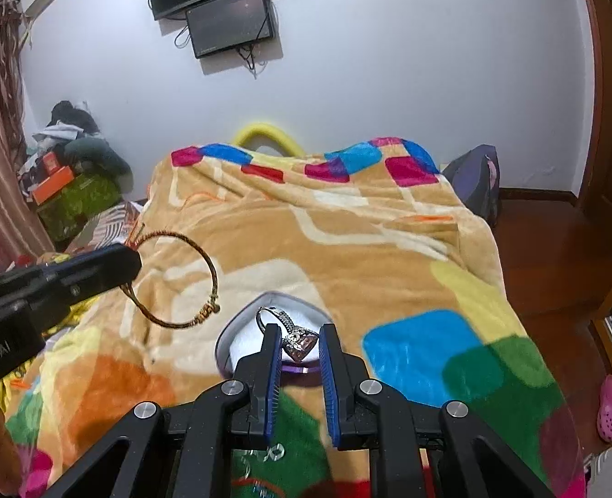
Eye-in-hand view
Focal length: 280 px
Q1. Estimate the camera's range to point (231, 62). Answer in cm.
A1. 113.8 cm

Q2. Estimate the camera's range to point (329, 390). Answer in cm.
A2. 8.2 cm

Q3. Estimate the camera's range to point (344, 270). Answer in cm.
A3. 31.9 cm

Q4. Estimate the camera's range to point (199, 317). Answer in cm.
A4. 29.1 cm

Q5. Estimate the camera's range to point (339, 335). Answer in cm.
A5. 25.0 cm

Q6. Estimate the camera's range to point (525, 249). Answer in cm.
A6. 108.7 cm

